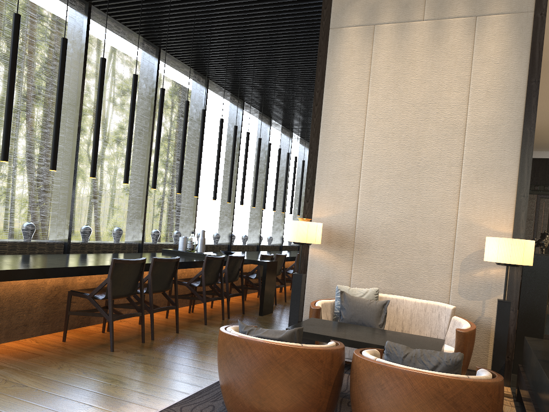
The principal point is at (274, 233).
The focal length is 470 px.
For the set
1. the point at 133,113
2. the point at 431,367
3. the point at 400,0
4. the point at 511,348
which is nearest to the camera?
the point at 431,367

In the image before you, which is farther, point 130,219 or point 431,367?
point 130,219

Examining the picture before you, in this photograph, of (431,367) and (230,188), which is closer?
(431,367)

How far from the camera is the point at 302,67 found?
7.95m

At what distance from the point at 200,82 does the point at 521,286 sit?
6.58 meters

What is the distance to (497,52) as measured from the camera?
4.38 meters

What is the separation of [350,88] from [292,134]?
8310 mm

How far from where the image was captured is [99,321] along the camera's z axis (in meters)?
5.23

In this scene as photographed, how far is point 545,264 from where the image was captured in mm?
4623

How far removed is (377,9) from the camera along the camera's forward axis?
15.9ft

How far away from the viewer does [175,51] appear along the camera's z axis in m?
7.72

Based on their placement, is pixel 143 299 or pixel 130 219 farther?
pixel 130 219

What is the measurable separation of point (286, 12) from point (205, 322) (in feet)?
13.0

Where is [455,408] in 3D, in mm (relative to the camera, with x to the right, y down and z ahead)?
(856, 822, 2238)

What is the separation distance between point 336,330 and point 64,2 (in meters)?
5.34

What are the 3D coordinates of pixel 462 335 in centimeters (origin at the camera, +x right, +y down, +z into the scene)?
(150, 81, 378)

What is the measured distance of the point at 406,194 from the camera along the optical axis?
15.3 feet

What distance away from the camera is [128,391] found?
330cm

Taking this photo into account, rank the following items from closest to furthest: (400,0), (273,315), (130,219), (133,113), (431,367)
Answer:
(431,367), (400,0), (133,113), (273,315), (130,219)

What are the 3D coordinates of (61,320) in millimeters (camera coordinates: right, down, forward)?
(-2126, 862, 4736)

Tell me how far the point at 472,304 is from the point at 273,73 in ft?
18.4

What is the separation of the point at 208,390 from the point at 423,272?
2359mm

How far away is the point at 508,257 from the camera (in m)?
3.87
